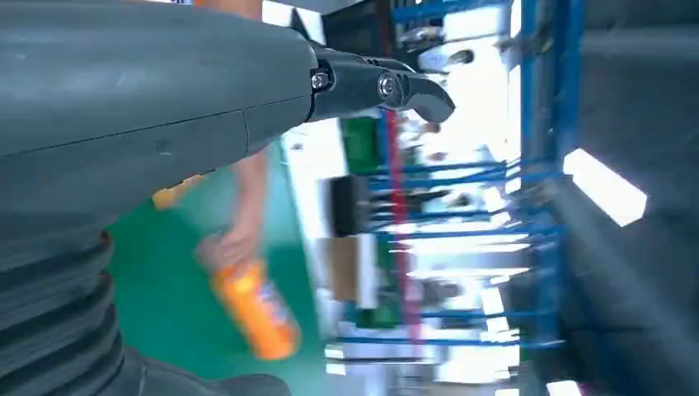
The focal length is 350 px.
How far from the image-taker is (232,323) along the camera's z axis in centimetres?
65.4
